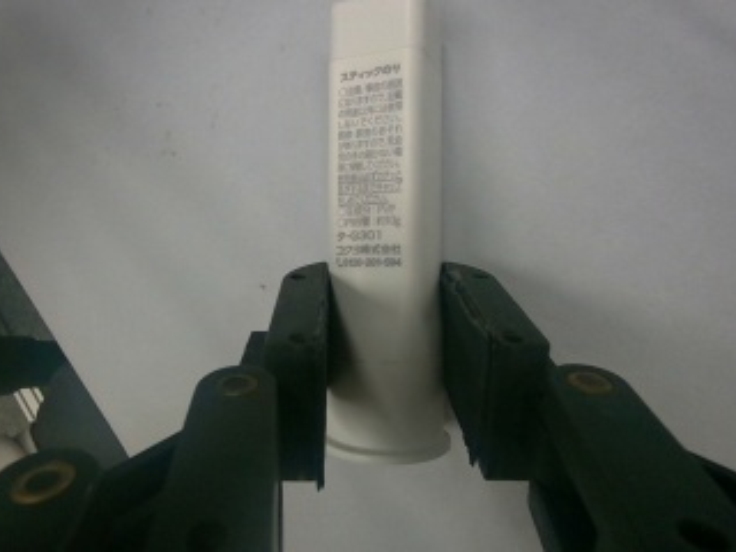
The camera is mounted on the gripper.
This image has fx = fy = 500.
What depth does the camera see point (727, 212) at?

9.4 centimeters

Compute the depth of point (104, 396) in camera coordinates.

15.5 centimeters

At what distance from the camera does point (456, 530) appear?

11.5 centimeters

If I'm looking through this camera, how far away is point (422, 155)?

9.1 centimeters

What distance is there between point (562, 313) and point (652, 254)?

2.0 centimeters

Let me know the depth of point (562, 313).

10.5 centimeters

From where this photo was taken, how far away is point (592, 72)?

10.1 centimeters

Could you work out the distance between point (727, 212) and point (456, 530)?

8.6 centimeters

